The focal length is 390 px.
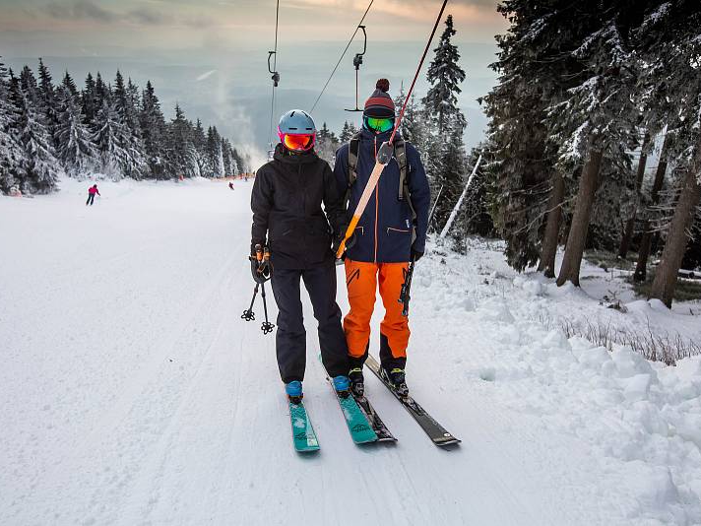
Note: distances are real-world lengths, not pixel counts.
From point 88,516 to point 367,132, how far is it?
372 centimetres

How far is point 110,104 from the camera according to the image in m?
47.0

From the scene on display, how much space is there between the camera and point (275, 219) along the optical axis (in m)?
3.75

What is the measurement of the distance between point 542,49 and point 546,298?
7213mm

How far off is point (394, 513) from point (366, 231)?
2.33m

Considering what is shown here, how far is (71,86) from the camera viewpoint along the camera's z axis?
4228 cm

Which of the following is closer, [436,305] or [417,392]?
[417,392]

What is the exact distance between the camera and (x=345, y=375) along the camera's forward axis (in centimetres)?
399

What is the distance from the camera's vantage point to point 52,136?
140 feet

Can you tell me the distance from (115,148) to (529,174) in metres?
47.6

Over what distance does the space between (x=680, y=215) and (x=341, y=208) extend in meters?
11.3

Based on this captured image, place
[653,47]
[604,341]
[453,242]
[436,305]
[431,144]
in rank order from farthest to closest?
[431,144] > [453,242] > [653,47] > [436,305] > [604,341]

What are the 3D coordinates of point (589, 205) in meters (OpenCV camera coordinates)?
(7.36, -1.78, 12.32)

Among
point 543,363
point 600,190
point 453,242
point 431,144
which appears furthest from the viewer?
point 431,144

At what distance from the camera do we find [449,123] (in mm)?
34774

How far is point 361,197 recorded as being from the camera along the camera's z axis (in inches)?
150

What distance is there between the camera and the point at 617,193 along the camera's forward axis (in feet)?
44.8

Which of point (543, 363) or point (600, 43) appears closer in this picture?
point (543, 363)

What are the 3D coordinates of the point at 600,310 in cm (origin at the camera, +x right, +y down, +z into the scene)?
(682, 131, 1094)

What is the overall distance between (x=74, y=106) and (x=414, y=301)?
49.4 m

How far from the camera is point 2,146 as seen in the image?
28.8m

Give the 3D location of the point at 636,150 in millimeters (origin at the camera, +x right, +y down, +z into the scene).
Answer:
(10809, -4268, 15174)

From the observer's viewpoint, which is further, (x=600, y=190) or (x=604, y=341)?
(x=600, y=190)
